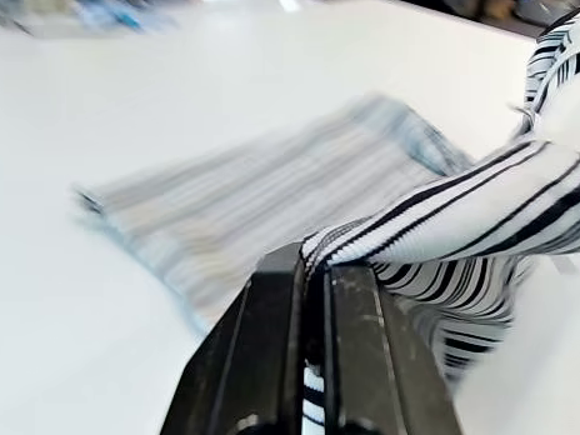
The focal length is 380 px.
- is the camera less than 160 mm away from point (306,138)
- no
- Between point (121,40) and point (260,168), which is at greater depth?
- point (121,40)
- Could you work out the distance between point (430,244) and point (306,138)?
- about 316 mm
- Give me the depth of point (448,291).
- about 97 mm
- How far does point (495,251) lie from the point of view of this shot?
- about 79 mm
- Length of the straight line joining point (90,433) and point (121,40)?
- about 571 mm
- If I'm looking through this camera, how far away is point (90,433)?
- about 185 mm
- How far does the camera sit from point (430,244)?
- about 77 mm
